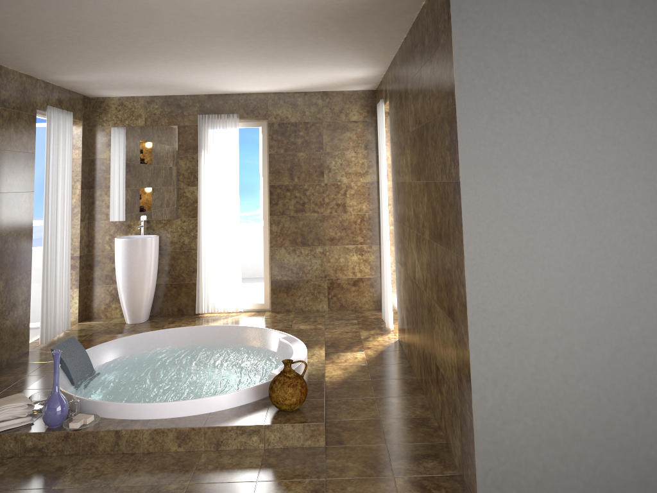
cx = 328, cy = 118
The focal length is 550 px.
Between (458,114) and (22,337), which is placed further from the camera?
(22,337)

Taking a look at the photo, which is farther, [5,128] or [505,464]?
[5,128]

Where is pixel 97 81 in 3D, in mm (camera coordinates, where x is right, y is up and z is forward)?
(-2292, 374, 5511)

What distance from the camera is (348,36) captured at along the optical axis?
407 centimetres

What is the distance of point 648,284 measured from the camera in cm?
255

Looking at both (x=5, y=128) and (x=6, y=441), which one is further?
(x=5, y=128)

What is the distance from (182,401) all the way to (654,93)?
9.91 feet

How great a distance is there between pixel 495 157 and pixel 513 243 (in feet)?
1.32

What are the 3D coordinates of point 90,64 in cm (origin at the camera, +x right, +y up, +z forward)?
(-204, 47, 476)

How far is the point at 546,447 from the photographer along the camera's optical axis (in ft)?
8.08

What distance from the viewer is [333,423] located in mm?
3322

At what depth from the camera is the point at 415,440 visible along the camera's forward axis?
3.08m

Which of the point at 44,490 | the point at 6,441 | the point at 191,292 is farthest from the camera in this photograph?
the point at 191,292

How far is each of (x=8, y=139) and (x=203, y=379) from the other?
2.63 m

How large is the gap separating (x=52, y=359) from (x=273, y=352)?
193 centimetres

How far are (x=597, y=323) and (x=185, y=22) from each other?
2877 millimetres

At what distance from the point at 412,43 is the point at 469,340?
2.00 meters

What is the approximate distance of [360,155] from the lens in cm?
642

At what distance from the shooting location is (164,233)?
631 centimetres

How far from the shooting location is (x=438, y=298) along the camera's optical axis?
317 centimetres

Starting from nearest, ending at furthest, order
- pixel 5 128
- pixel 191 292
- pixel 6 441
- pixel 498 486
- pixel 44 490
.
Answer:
1. pixel 498 486
2. pixel 44 490
3. pixel 6 441
4. pixel 5 128
5. pixel 191 292

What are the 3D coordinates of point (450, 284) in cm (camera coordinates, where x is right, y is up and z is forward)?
(63, -85, 285)

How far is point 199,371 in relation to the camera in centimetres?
409
